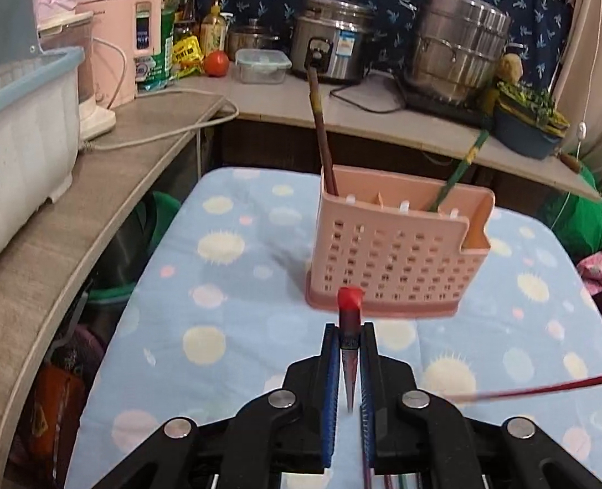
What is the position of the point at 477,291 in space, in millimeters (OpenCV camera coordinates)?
(236, 64, 412)

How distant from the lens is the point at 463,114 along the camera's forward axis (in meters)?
0.840

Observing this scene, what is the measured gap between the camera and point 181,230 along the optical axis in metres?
0.453

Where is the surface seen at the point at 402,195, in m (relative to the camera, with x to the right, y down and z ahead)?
(0.105, -0.051, 0.343)

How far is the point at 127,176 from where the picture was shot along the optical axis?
1.377 feet

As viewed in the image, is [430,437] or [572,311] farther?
[572,311]

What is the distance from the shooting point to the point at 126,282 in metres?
0.619

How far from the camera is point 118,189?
1.303 feet

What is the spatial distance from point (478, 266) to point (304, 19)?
0.855 metres

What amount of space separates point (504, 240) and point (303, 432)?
56.4 cm

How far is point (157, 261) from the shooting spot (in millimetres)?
406

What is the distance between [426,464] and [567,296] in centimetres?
53.2

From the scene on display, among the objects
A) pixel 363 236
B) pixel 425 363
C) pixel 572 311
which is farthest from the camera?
pixel 572 311

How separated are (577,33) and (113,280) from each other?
61.98 inches

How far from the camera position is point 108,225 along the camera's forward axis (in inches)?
13.69

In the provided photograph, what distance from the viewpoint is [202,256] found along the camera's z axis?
1.374ft

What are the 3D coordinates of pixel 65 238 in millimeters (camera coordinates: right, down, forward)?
(-271, -7, 322)

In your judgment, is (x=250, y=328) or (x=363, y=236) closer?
(x=363, y=236)

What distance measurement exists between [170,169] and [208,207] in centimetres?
33.9

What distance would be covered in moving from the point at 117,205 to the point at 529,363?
1.760 ft

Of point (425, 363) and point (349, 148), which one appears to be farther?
point (349, 148)

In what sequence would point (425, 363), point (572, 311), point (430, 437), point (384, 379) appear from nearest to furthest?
1. point (430, 437)
2. point (384, 379)
3. point (425, 363)
4. point (572, 311)

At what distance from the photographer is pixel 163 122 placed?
1.818 feet
